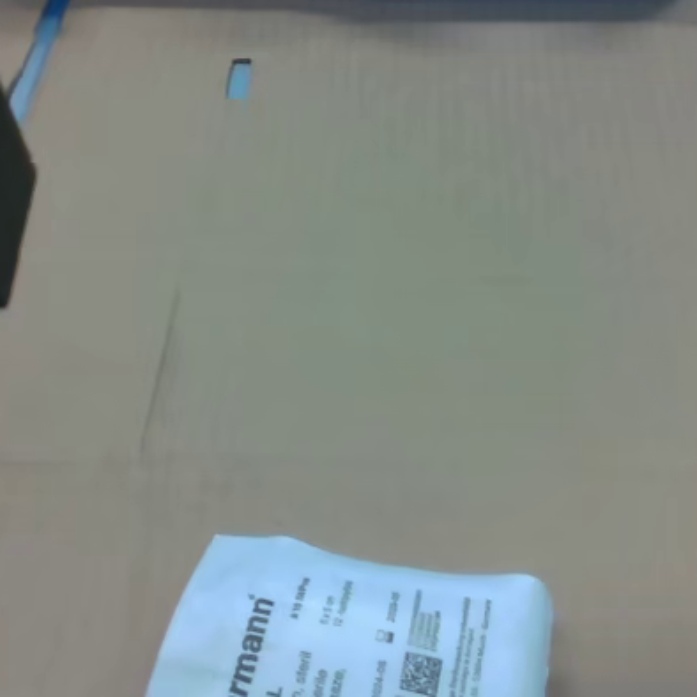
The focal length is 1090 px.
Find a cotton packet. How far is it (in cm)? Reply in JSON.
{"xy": [354, 643], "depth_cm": 24.4}
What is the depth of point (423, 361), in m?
0.343
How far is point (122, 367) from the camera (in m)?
0.341
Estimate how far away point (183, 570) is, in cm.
29.3
